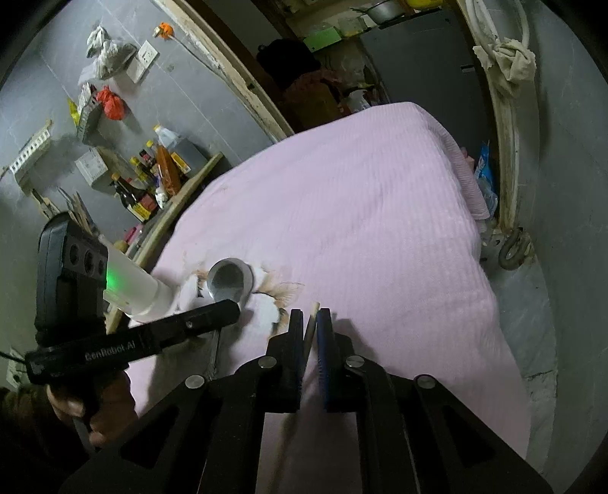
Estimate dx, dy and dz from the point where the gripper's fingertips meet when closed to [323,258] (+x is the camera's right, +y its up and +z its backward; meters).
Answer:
(0.012, 0.035, -0.038)

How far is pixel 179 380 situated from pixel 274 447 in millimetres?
112

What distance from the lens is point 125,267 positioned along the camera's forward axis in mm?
226

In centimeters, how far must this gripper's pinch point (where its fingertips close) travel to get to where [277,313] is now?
3.6

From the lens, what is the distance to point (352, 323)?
12.4 cm

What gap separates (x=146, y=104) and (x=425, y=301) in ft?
3.33

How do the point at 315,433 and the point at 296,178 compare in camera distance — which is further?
the point at 296,178

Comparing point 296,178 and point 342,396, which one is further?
point 296,178

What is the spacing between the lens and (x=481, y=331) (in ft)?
0.27

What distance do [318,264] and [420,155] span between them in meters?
0.14

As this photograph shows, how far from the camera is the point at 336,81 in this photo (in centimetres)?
129.4

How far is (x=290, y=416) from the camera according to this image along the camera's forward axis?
0.10 meters

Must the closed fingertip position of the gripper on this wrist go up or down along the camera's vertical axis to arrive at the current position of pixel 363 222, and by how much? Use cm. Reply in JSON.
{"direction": "up", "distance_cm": 6.1}

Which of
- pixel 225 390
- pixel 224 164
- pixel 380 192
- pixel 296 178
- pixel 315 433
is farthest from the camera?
pixel 224 164

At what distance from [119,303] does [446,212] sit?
372mm

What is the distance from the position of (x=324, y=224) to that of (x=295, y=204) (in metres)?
0.05

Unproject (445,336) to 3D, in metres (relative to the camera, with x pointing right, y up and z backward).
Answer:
(0.066, -0.038, -0.091)

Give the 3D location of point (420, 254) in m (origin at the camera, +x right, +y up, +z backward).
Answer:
(0.068, 0.001, -0.126)

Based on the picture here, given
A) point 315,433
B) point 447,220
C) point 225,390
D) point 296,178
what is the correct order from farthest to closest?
point 296,178
point 447,220
point 315,433
point 225,390

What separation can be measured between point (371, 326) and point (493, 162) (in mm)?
952

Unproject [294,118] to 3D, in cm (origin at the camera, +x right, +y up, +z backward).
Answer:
(-4.1, 49.0, -72.7)

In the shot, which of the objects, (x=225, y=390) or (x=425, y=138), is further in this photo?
(x=425, y=138)

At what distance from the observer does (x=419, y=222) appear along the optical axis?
0.14 m

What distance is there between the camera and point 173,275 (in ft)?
0.98

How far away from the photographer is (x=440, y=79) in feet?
2.02

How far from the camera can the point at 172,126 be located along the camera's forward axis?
672 millimetres

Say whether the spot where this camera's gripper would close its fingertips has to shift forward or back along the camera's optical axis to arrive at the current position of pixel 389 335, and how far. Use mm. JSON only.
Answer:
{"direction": "back", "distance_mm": 21}
